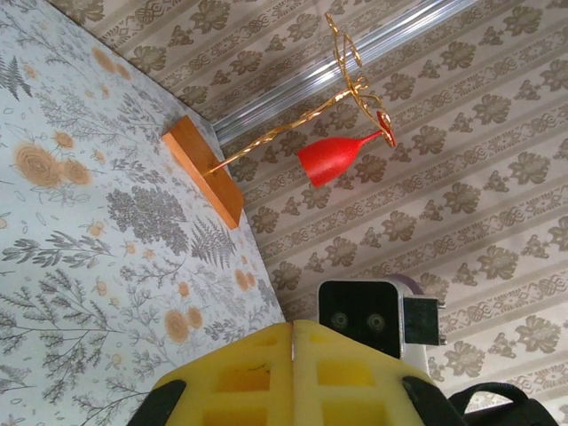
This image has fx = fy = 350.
> The point at (408, 227) — depth?
0.713m
> How much extra distance from the camera does the point at (190, 21) have compared with the point at (125, 351)?
0.252m
> how far is the point at (499, 355) from the point at (285, 187) in real life
0.543m
> depth check: the point at (248, 130) vs the point at (499, 355), which is farther
The point at (248, 130)
> Quick one: the point at (285, 187) or the point at (253, 26), which is farther out from the camera?
The point at (285, 187)
> How much distance lies between the point at (253, 26) and the point at (248, 130), point to point?
0.268m
> Not the pixel distance, the real one: how far is the point at (408, 227) from the point at (125, 351)?
0.571m
